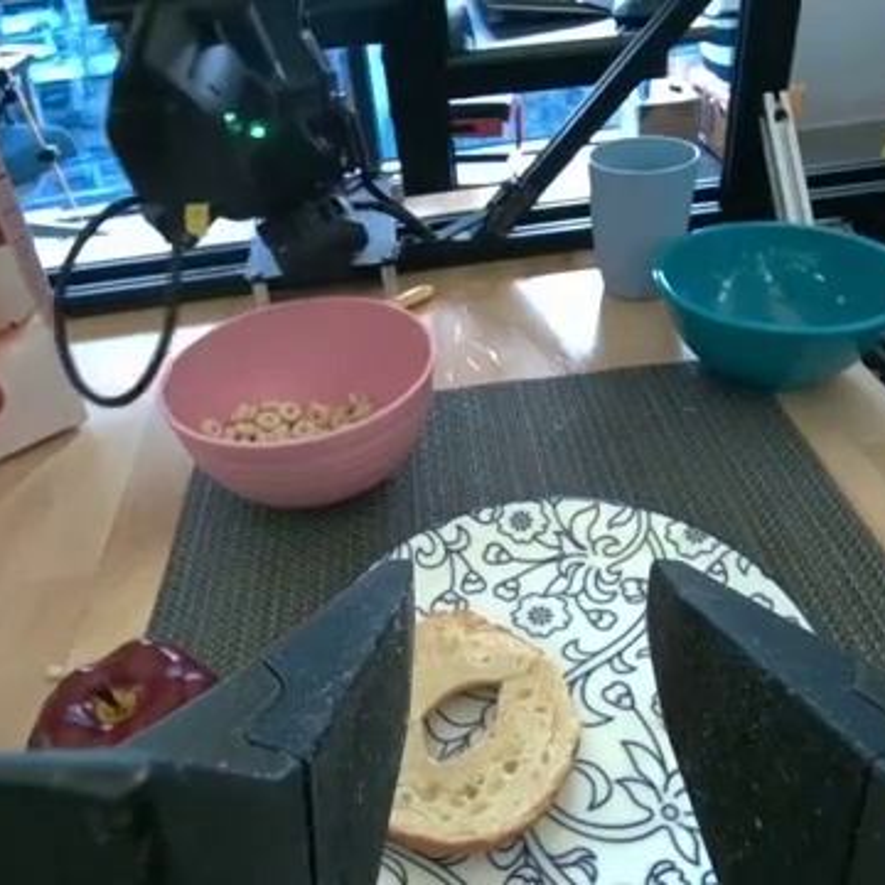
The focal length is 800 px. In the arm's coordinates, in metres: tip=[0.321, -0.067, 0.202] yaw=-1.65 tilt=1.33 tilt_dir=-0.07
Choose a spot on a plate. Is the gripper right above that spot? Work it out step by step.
Plate: pixel (615, 701)
Going straight down, the gripper lands: below the picture
Error right in the picture ≈ 0.041 m
Error up in the picture ≈ 0.131 m
Picture right, in the arm's axes = (cos(yaw), sin(yaw)) = (cos(-1.65), sin(-1.65)) = (-0.079, -0.997)
Picture up, in the arm's axes = (-sin(yaw), cos(yaw)) = (0.997, -0.079)
Move = error right × picture right + error up × picture up = 0.041 × (-0.079, -0.997) + 0.131 × (0.997, -0.079) = (0.127, -0.051) m
Goal = tip + move = (0.321, -0.067) + (0.127, -0.051) = (0.448, -0.118) m
Distance to move = √(0.127² + (-0.051)²) = 0.137 m
Lined up (within 0.02 m)? 0.137 ≥ 0.02, so no
